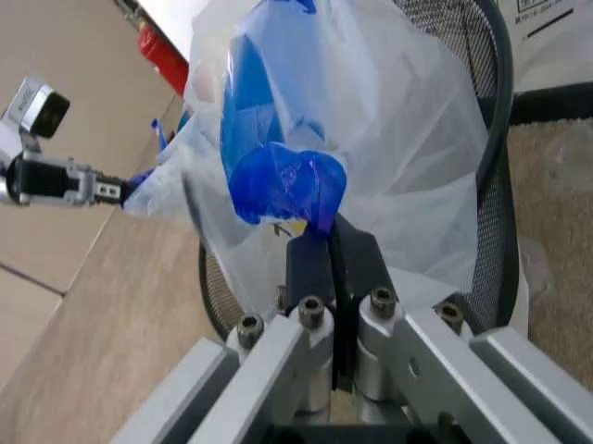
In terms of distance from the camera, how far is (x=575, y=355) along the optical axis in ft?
1.156

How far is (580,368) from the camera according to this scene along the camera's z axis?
13.63 inches

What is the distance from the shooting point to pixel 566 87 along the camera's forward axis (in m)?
0.382

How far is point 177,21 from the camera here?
787 mm

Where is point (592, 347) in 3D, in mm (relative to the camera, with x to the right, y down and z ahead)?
(349, 109, 348)

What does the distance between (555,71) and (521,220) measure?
159 mm

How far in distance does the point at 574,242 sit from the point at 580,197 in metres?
0.053

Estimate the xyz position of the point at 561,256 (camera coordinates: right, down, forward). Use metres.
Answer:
(0.360, 0.033, 0.399)

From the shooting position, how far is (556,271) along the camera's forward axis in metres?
0.396

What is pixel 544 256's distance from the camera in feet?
1.346

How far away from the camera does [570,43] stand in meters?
0.338

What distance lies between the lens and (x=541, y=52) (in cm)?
36.0

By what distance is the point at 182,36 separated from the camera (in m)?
0.817

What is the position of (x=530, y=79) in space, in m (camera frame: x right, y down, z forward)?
(0.313, -0.144, 0.393)
